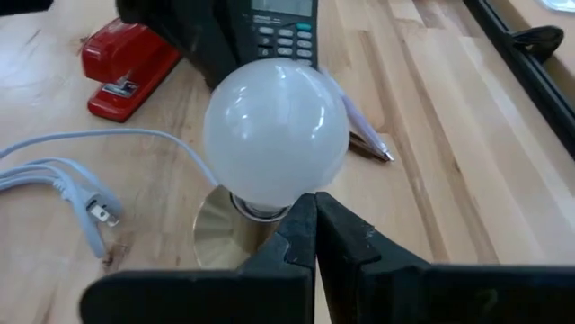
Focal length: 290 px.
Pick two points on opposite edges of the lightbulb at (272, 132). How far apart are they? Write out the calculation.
Real span ≈ 5.6 cm
Edge pixels: (211, 167), (337, 95)
Span in the image = √((337 − 211)² + (167 − 95)²) = 145 px
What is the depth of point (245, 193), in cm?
11.1
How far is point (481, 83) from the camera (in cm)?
37.0
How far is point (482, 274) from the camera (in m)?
0.035
